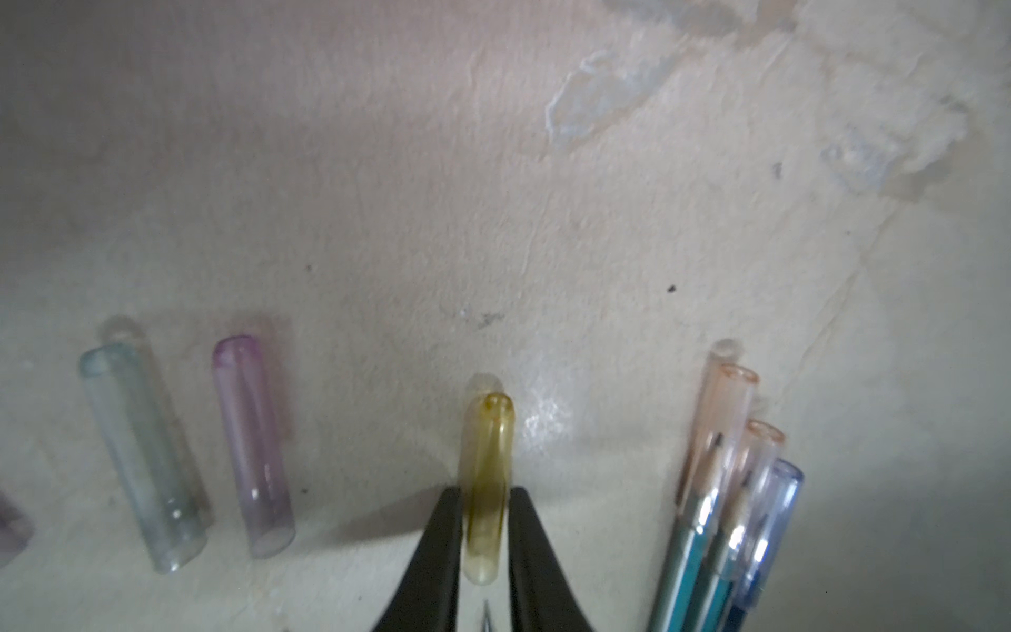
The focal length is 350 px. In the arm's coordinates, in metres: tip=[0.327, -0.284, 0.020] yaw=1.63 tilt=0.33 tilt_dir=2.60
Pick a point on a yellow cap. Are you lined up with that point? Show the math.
Yellow cap: pixel (486, 437)
Where the gripper would land: (489, 506)
Error right in the image ~ -0.001 m
Error up in the image ~ 0.021 m
Image right, in the arm's axes = (cos(yaw), sin(yaw)) = (cos(1.63), sin(1.63)) = (-0.059, 0.998)
Image up, in the arm's axes = (-sin(yaw), cos(yaw)) = (-0.998, -0.059)
Move = error right * image right + error up * image up = -0.001 * (-0.059, 0.998) + 0.021 * (-0.998, -0.059) = (-0.021, -0.002) m
New position = tip + move = (0.327, -0.284) + (-0.021, -0.002) = (0.306, -0.286) m
Length of the move = sqrt((-0.021)**2 + (-0.002)**2) = 0.021 m
Lined up (within 0.02 m)? 0.021 >= 0.02, so no
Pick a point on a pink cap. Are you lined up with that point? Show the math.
Pink cap: pixel (253, 444)
Where the gripper would land: (489, 506)
Error right in the image ~ -0.054 m
Error up in the image ~ 0.025 m
Image right, in the arm's axes = (cos(yaw), sin(yaw)) = (cos(1.63), sin(1.63)) = (-0.059, 0.998)
Image up, in the arm's axes = (-sin(yaw), cos(yaw)) = (-0.998, -0.059)
Move = error right * image right + error up * image up = -0.054 * (-0.059, 0.998) + 0.025 * (-0.998, -0.059) = (-0.022, -0.055) m
New position = tip + move = (0.327, -0.284) + (-0.022, -0.055) = (0.305, -0.339) m
Length of the move = sqrt((-0.022)**2 + (-0.055)**2) = 0.059 m
Lined up (within 0.02 m)? 0.059 >= 0.02, so no
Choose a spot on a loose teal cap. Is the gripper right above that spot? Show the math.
Loose teal cap: pixel (141, 459)
Where the gripper would land: (489, 506)
Error right in the image ~ -0.079 m
Error up in the image ~ 0.022 m
Image right, in the arm's axes = (cos(yaw), sin(yaw)) = (cos(1.63), sin(1.63)) = (-0.059, 0.998)
Image up, in the arm's axes = (-sin(yaw), cos(yaw)) = (-0.998, -0.059)
Move = error right * image right + error up * image up = -0.079 * (-0.059, 0.998) + 0.022 * (-0.998, -0.059) = (-0.017, -0.080) m
New position = tip + move = (0.327, -0.284) + (-0.017, -0.080) = (0.310, -0.364) m
Length of the move = sqrt((-0.017)**2 + (-0.080)**2) = 0.082 m
Lined up (within 0.02 m)? 0.082 >= 0.02, so no
